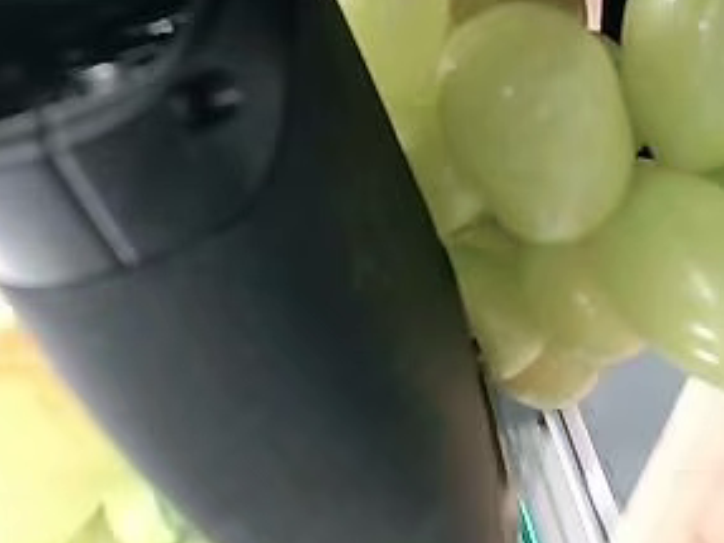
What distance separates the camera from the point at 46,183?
2.14 inches

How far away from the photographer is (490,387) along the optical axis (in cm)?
9.3

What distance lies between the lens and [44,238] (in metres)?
0.06

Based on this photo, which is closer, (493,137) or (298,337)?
(298,337)

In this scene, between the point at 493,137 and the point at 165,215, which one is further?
the point at 493,137

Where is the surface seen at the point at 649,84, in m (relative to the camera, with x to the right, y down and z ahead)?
(0.034, -0.022, 0.086)

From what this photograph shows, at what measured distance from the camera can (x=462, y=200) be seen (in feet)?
0.32

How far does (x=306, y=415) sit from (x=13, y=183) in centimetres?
3.1

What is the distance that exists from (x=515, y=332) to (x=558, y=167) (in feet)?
0.08

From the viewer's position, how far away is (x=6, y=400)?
0.10 meters

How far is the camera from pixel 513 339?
10.0 centimetres

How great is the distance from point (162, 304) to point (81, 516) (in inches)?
2.15

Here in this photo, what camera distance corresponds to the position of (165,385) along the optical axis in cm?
6.6

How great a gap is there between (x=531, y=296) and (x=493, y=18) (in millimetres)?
37

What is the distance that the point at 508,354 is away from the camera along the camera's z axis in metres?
0.10

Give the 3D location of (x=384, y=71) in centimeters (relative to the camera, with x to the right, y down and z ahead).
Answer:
(0.3, -2.4, 9.0)

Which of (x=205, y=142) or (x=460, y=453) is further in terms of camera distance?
(x=460, y=453)

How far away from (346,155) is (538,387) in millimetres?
59

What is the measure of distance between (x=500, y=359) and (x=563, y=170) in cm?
2.6

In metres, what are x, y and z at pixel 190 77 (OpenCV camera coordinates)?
(-0.012, -0.013, 0.051)

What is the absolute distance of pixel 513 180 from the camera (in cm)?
9.1
